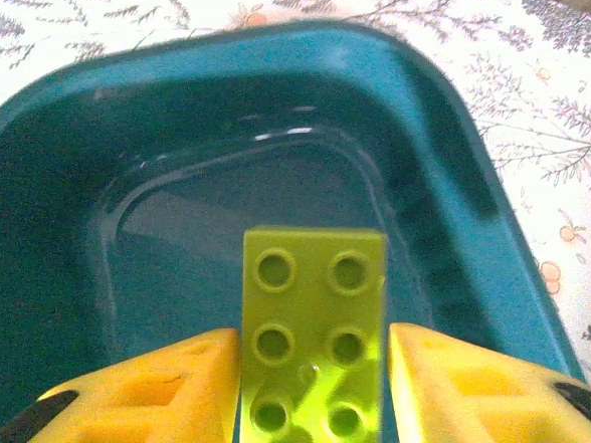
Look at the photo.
- Destination is the dark teal tray near 130,167. Moving the lime-green studded lego near 314,281 there: closer to the camera or farther from the camera?
- farther
- Compared to the lime-green studded lego near 314,281, is the dark teal tray near 130,167 more to the left or to the right in this photo?
- left
- Picture-wise, does getting the dark teal tray near 130,167 to the lime-green studded lego near 314,281 require moving it down or up?
- down
